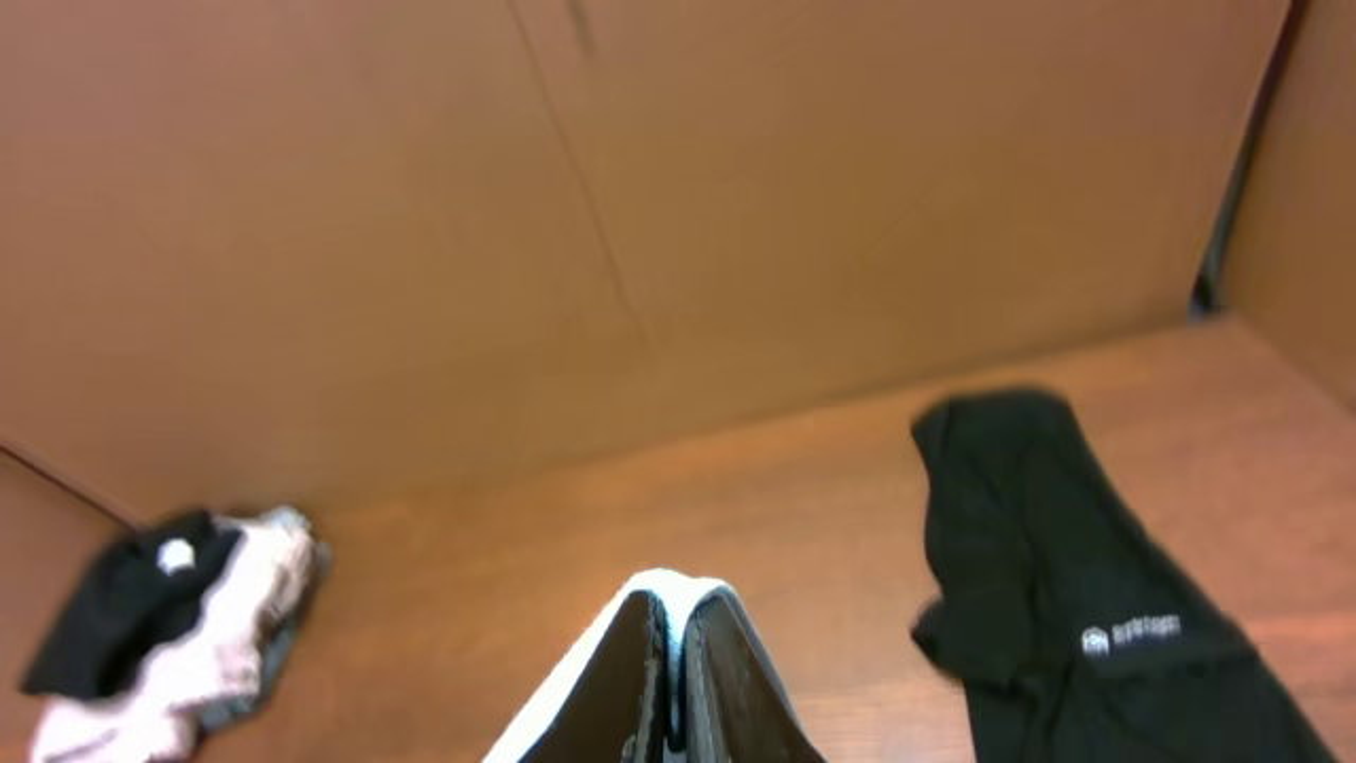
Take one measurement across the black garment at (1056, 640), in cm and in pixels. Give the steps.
Real size ≈ 22.4 cm
Edge pixels: (969, 706), (1166, 559)
Apparent size = √((1166 − 969)² + (706 − 559)²) = 246 px
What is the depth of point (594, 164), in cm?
66.1
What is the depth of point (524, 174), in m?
0.667
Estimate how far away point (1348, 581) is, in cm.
57.0
